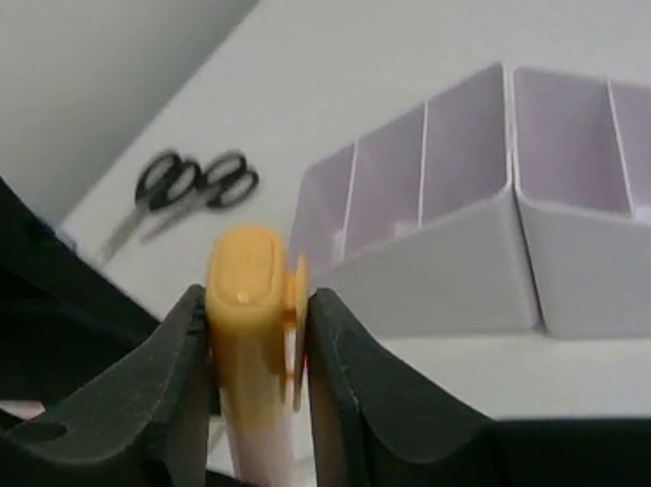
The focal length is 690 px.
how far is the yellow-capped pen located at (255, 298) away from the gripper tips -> 0.028 metres
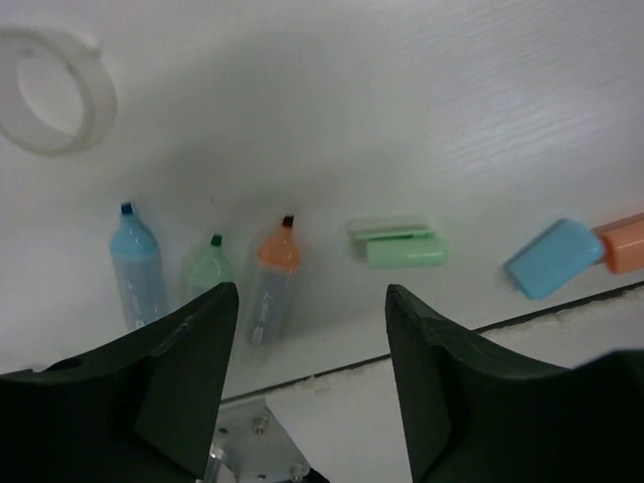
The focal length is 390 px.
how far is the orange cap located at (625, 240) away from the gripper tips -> 0.162 metres
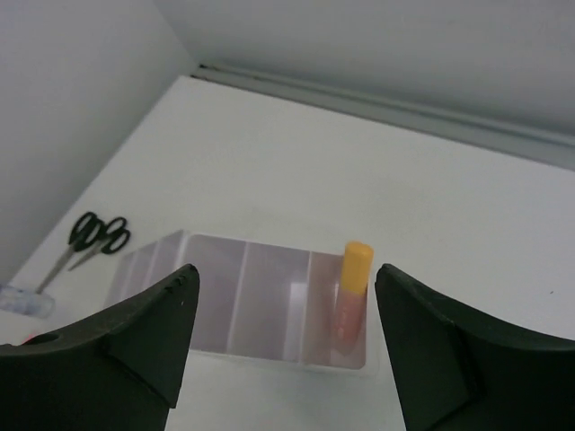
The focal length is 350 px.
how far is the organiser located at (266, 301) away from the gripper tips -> 0.154 metres
